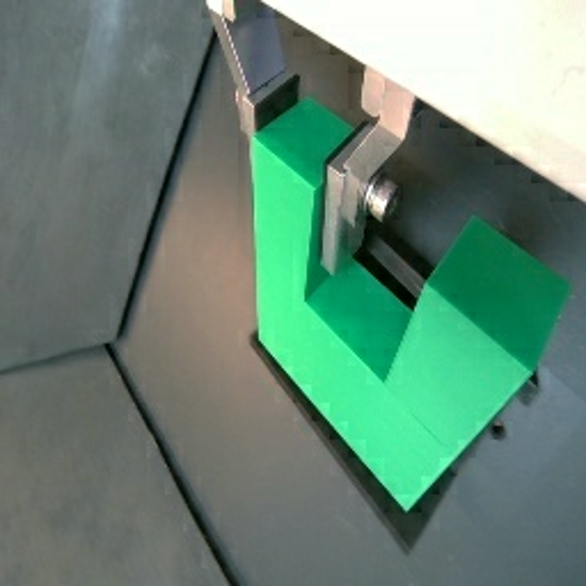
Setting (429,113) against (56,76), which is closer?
(429,113)

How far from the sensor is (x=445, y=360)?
0.106 m

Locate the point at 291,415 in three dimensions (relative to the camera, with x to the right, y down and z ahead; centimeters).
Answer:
(0.4, 6.4, 24.8)

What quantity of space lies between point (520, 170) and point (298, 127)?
11.6 cm

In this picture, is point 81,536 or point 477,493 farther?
point 81,536

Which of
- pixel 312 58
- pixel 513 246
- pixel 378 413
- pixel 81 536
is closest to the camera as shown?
pixel 513 246

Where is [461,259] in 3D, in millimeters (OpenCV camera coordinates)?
(51, -7, 104)

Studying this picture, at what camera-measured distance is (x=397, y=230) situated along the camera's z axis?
20.5 cm

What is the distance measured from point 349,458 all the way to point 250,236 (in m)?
0.136

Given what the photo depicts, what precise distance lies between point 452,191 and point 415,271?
5.7 cm

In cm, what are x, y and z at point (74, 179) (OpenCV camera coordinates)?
(-17.8, -7.1, 29.7)

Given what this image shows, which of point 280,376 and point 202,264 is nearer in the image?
point 280,376

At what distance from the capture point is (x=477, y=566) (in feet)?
0.610

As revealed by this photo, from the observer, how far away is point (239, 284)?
27.0cm

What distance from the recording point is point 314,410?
0.651ft

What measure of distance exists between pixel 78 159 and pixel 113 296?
0.096 meters

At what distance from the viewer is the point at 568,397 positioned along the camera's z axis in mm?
163

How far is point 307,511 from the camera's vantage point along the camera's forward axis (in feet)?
0.798

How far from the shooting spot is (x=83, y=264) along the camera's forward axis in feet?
1.058

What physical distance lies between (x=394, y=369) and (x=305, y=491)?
14.7 centimetres

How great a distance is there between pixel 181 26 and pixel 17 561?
34.4 cm

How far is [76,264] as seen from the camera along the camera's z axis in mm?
322

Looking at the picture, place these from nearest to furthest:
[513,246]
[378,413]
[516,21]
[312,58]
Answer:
1. [516,21]
2. [513,246]
3. [378,413]
4. [312,58]
